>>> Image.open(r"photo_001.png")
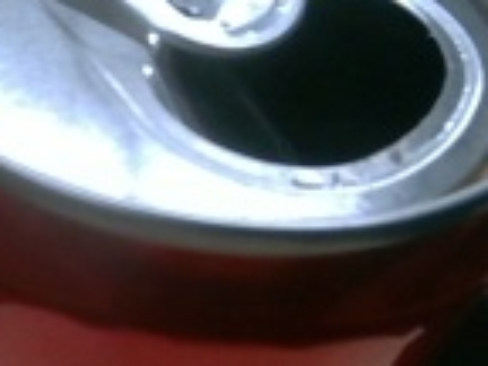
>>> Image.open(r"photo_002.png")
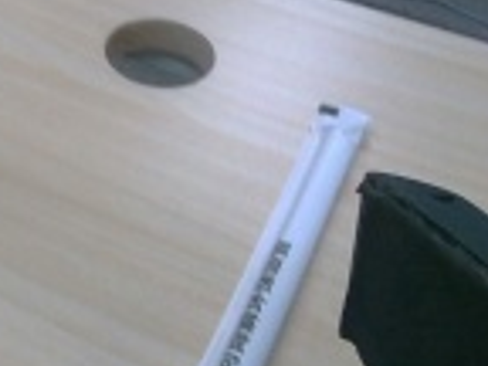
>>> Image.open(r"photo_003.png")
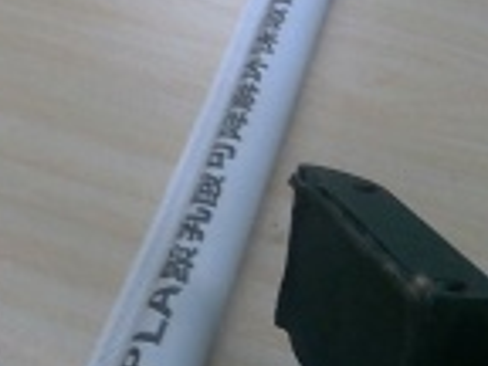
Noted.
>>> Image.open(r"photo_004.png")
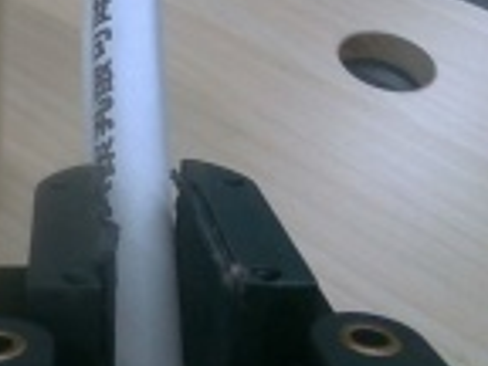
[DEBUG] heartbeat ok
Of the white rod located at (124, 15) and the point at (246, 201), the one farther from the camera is the white rod located at (124, 15).
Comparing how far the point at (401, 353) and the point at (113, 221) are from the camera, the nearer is the point at (401, 353).
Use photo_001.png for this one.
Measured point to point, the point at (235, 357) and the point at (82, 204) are 1.8cm apart.
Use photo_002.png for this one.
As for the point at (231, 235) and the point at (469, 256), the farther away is the point at (231, 235).
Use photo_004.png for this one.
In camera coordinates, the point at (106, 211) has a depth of 9.5cm.
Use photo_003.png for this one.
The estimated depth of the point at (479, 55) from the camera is 18.9cm.
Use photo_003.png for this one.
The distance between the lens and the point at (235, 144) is 15.0cm.
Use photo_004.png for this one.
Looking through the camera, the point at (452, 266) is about 32.2cm away.
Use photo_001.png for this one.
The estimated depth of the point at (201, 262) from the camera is 5.4cm.
